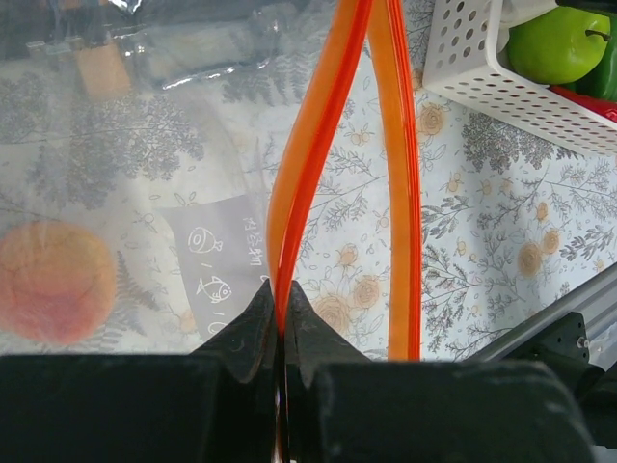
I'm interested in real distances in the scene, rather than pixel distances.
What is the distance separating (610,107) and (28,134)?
482 millimetres

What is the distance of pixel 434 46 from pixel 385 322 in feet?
0.82

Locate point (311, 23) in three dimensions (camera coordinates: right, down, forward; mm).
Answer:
(2, -165, 330)

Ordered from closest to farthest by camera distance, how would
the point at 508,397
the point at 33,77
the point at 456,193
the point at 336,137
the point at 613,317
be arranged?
the point at 508,397
the point at 33,77
the point at 336,137
the point at 456,193
the point at 613,317

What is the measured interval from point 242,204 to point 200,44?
116 mm

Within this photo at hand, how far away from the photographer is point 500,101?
0.37 m

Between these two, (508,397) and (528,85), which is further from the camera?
(528,85)

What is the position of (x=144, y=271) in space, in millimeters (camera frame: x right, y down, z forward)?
(-113, 27, 279)

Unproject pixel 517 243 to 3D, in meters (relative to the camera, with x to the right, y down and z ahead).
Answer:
(0.226, 0.013, 0.459)

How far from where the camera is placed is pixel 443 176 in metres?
0.40

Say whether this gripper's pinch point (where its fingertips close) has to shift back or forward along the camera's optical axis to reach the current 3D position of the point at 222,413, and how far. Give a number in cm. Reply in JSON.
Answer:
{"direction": "back", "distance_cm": 10.9}

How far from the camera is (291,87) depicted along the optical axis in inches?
12.77

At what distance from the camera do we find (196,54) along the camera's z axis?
289mm

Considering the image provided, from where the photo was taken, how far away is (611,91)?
43.1 centimetres

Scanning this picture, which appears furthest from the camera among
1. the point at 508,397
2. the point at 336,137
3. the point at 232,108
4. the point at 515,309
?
the point at 515,309

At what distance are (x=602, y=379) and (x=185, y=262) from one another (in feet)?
1.23

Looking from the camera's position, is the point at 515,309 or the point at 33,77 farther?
the point at 515,309

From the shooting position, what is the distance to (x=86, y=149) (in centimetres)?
25.8

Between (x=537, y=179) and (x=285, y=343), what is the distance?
0.47 meters

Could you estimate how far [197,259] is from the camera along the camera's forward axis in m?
0.30

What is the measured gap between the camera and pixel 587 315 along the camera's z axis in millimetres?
522

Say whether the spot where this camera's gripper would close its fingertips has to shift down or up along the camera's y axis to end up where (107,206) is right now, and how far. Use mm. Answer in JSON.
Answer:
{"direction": "up", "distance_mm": 37}

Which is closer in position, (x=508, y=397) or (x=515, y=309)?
(x=508, y=397)

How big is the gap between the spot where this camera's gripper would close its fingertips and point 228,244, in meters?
0.17

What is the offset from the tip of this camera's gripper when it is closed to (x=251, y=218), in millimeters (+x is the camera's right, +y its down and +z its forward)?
(-34, -30, 165)

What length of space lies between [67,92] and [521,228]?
0.44 m

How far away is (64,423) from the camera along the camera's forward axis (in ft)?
0.10
